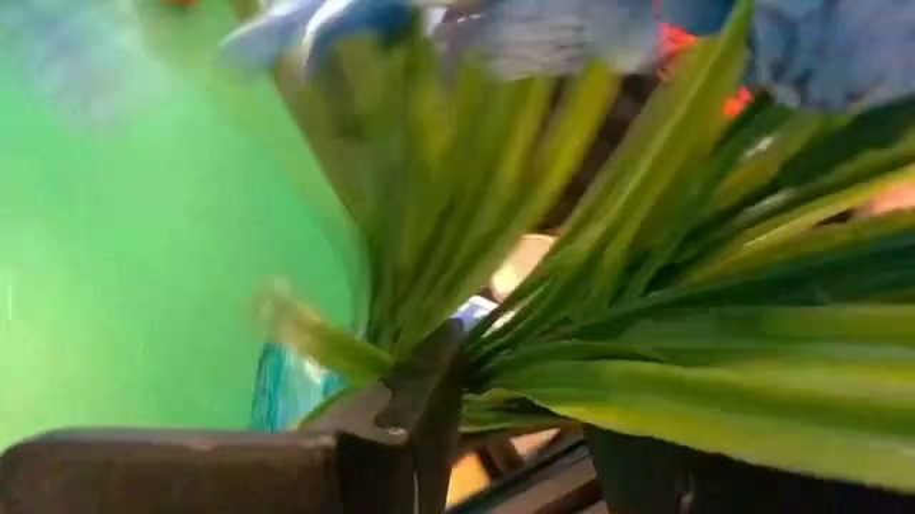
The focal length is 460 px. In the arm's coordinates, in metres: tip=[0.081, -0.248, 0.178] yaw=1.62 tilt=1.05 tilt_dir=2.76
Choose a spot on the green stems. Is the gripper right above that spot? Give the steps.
Green stems: at (574, 309)
Where the gripper would land: (504, 342)
Offset right in the image: about 0.009 m
Offset up in the image: about 0.006 m
Image right, in the arm's axes = (cos(yaw), sin(yaw)) = (cos(1.62), sin(1.62)) = (-0.049, 0.999)
Image up, in the arm's axes = (-sin(yaw), cos(yaw)) = (-0.999, -0.049)
Move = offset right * image right + offset up * image up = 0.009 * (-0.049, 0.999) + 0.006 * (-0.999, -0.049) = (-0.006, 0.009) m
Target = tip + move = (0.081, -0.248) + (-0.006, 0.009) = (0.075, -0.239) m
Length of the move = sqrt((-0.006)^2 + 0.009^2) = 0.011 m
Lined up (within 0.02 m)? 0.011 < 0.02, so yes
